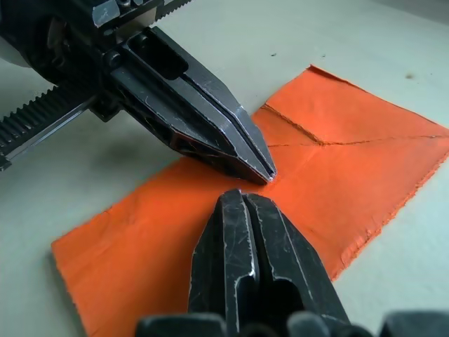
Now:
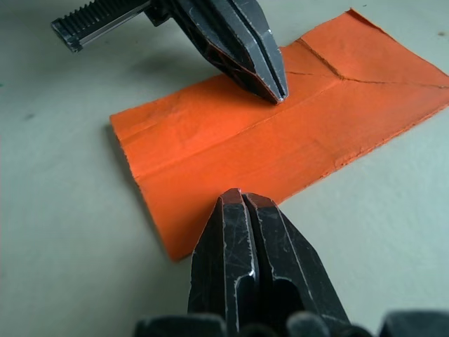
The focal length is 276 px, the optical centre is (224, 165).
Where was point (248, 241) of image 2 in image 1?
on the gripper
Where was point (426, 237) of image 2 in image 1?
out of view
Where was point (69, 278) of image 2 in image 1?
out of view
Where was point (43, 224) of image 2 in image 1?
out of view
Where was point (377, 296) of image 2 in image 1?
out of view
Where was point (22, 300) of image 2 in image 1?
out of view
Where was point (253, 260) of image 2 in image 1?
on the gripper
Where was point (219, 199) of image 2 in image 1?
on the gripper
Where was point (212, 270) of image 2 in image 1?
on the gripper
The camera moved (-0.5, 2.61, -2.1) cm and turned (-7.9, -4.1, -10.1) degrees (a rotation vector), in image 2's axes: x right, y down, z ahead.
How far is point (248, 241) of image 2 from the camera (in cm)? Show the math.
Match in image 1: it moves with the camera, so can't triangulate
Depth by eye ≈ 6.6 cm
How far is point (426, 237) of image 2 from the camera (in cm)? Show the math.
Match in image 1: out of view, so can't triangulate
Depth by eye ≈ 9.8 cm
